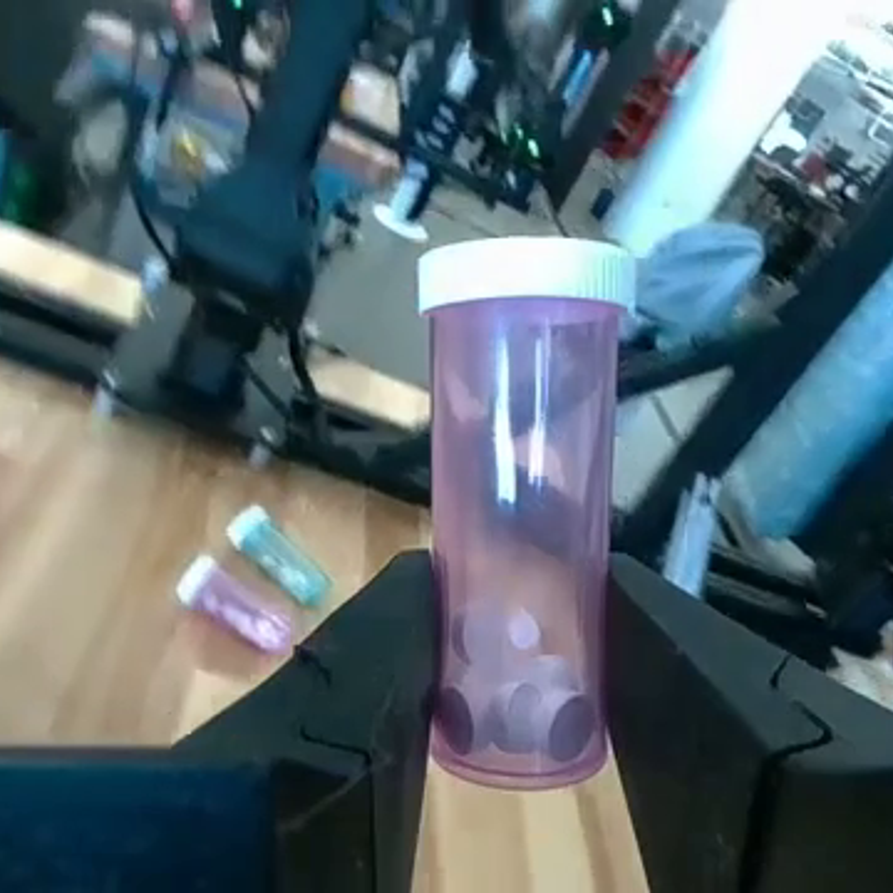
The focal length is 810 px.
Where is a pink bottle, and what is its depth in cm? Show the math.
Location: (522, 507)
Opposite edges: (525, 236), (525, 787)
Size in the image = 787 − 236 = 551 px
Physical size ≈ 6.4 cm
Depth = focal length × physical size / size in the image = 810 × 6.4 / 551 = 9.4 cm
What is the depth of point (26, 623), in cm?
37.5
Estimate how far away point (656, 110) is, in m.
5.097
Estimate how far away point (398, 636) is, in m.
0.078
